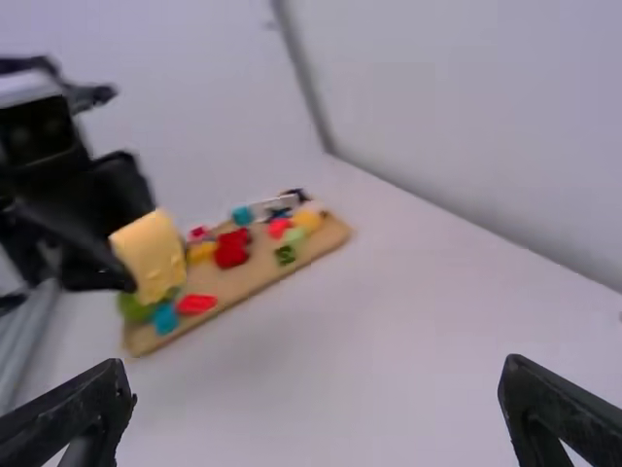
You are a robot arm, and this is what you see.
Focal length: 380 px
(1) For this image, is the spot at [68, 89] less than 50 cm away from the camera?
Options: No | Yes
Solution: Yes
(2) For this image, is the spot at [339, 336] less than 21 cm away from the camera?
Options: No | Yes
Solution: No
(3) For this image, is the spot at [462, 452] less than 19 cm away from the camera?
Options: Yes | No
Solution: No
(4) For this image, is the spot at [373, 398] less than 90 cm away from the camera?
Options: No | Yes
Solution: Yes
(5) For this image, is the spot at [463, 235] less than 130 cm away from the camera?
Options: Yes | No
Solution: Yes
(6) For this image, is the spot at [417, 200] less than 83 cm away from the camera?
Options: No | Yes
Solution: Yes
